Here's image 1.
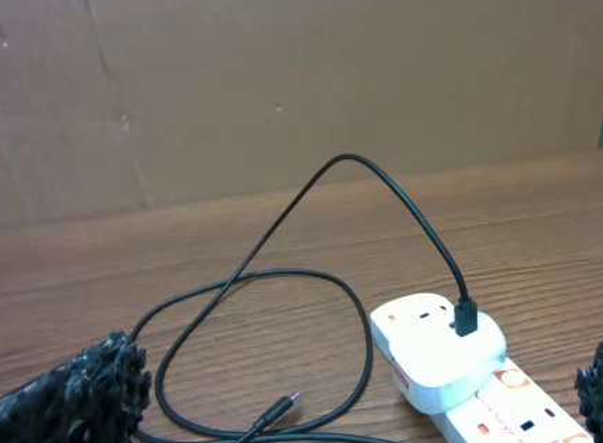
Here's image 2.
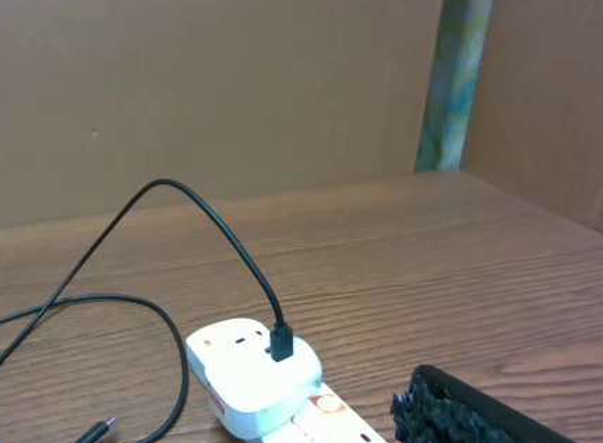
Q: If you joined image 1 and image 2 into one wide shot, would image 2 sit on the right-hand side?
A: yes
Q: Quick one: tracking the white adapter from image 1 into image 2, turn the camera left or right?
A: left
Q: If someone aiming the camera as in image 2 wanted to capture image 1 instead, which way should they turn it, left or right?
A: left
